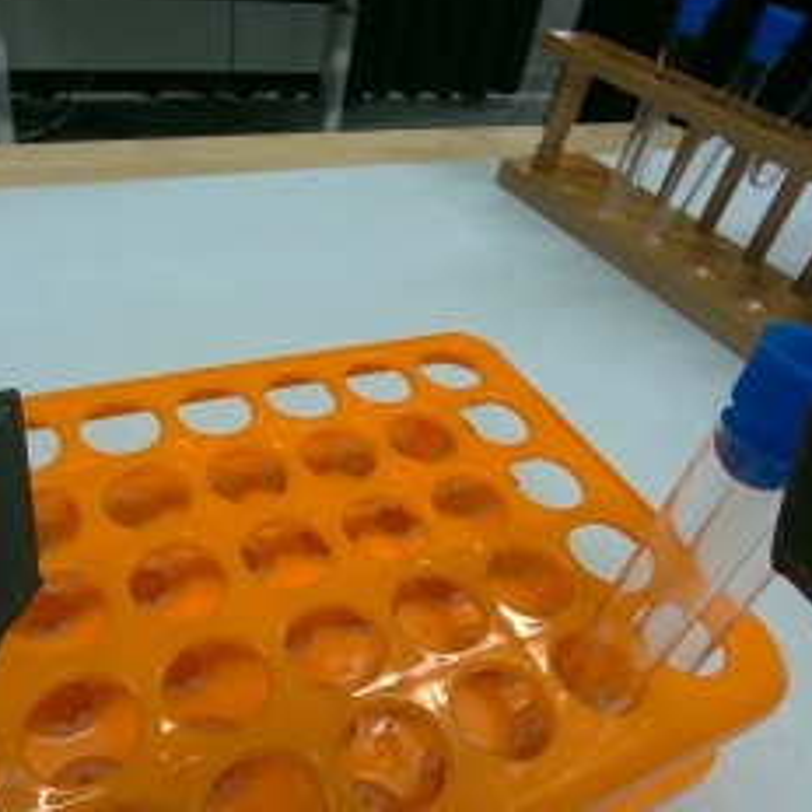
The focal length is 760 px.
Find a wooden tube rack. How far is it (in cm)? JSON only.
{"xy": [705, 274], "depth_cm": 37.0}
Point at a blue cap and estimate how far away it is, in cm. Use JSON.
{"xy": [810, 365], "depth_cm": 9.1}
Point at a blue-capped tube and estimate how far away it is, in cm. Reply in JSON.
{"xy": [694, 22], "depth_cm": 34.2}
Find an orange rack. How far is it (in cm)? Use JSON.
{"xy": [334, 519], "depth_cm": 16.1}
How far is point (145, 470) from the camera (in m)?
0.17
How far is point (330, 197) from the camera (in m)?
0.40
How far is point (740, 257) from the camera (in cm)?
38.5
